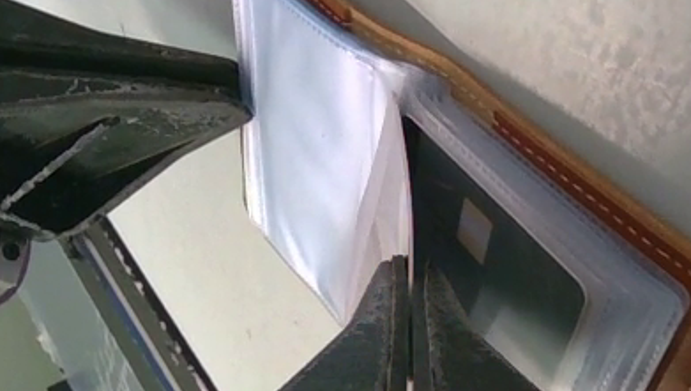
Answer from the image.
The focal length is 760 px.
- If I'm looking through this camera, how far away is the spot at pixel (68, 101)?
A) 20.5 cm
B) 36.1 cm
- A) 20.5 cm
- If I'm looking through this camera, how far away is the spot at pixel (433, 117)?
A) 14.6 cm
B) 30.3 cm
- A) 14.6 cm
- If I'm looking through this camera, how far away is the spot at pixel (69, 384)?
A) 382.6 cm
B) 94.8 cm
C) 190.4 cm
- B) 94.8 cm
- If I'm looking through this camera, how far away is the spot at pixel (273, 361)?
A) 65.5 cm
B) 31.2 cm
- B) 31.2 cm
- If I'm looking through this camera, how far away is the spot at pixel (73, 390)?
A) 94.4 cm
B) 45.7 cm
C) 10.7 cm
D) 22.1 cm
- A) 94.4 cm
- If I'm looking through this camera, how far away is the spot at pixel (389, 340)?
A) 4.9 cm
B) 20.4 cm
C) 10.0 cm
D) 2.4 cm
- C) 10.0 cm
